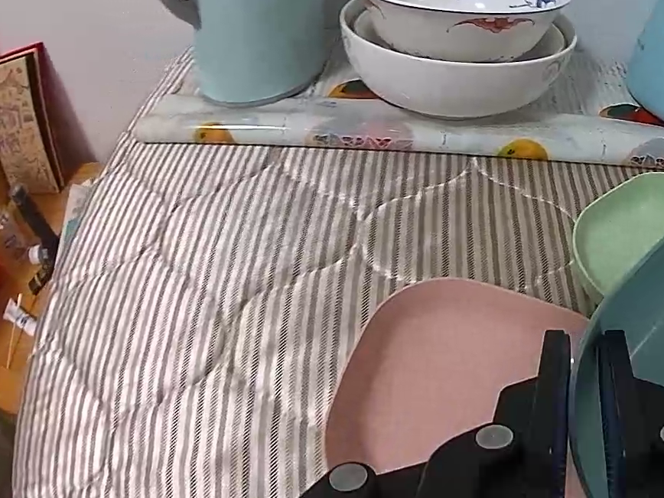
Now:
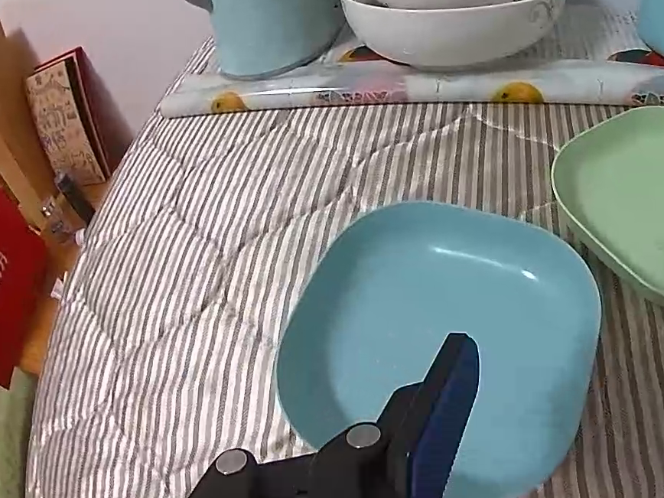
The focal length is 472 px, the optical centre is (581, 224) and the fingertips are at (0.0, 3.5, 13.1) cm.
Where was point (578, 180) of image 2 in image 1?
[589, 246]
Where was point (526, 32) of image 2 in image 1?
[536, 89]
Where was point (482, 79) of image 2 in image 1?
[487, 133]
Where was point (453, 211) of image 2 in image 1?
[488, 289]
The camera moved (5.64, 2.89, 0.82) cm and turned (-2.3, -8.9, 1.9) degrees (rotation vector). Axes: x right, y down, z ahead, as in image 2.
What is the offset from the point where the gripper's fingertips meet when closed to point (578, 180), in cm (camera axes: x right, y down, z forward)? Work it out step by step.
In image 1: (589, 246)
Lens distortion: small
Corrected for the turn = (589, 246) rotated by (2.3, 8.9, -1.9) degrees = (664, 226)
Disparity in x = 664 - 578 = 86 px
Pixels from centre = 664 - 581 = 83 px
Depth = (focal length · move right - pixels from centre · move ahead) / disparity = (472 · 5.64 - 83 · 0.82) / 86 = (2662.08 - 68.06) / 86 = 2594.02 / 86 = 30.2 cm
Right of the camera = (x - centre x) · depth / focal length = (578 - 581) · 30.2 / 472 = -0.2 cm
Down from the camera = (y - centre y) · depth / focal length = (180 - 224) · 30.2 / 472 = -2.8 cm
Offset = (right, down, depth) - fingertips = (-0.2, -2.8, 30.2) - (0.0, 3.5, 13.1) = (-0.2, -6.3, 17.1) cm
Would the fingertips close on that exact spot? no
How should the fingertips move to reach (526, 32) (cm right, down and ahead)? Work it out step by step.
In image 1: (536, 89)
Lens distortion: small
Corrected for the turn = (536, 89) rotated by (2.3, 8.9, -1.9) degrees = (605, 69)
Disparity in x = 605 - 526 = 79 px
Pixels from centre = 605 - 581 = 24 px
Depth = (focal length · move right - pixels from centre · move ahead) / disparity = (472 · 5.64 - 24 · 0.82) / 79 = (2662.08 - 19.68) / 79 = 2642.4 / 79 = 33.4 cm
Right of the camera ≈ -4.1 cm
Down from the camera ≈ -14.5 cm
Offset = (right, down, depth) - fingertips = (-4.1, -14.5, 33.4) - (0.0, 3.5, 13.1) = (-4.1, -18.0, 20.3) cm
Would the fingertips close on that exact spot? no
